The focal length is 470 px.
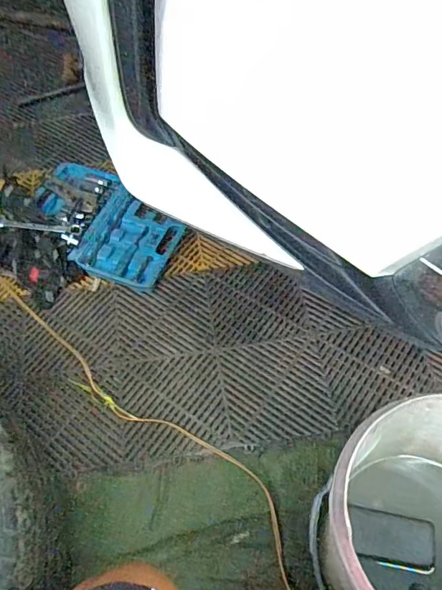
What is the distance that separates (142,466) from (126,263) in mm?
448

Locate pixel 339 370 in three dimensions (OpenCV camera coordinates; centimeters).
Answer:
(23.0, 14.9, 91.3)

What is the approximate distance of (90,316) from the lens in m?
1.010

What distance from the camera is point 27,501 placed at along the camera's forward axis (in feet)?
2.006

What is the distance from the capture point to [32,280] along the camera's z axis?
3.347ft

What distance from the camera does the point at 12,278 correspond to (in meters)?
1.047

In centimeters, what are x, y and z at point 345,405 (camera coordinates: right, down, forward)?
(23.4, 21.0, 87.6)

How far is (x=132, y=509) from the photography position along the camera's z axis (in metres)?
0.788

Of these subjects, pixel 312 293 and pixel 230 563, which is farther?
pixel 312 293

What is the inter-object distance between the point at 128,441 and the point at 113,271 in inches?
15.01

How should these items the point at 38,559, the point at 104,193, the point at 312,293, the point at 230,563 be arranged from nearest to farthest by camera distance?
the point at 38,559, the point at 230,563, the point at 312,293, the point at 104,193

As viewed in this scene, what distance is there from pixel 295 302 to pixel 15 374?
59.6 cm

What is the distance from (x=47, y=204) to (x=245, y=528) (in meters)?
0.830

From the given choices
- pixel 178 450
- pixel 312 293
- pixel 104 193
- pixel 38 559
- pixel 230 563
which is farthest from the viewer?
pixel 104 193

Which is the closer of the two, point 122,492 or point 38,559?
point 38,559

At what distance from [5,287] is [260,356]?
585 mm

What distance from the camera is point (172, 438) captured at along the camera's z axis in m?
0.859

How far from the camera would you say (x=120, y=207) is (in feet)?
3.666

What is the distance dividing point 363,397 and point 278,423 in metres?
0.168

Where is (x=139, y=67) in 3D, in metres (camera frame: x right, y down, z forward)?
(-0.081, -0.224, 0.488)

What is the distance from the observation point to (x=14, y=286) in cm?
103.9

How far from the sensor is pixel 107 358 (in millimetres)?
943

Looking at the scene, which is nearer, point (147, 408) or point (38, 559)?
point (38, 559)
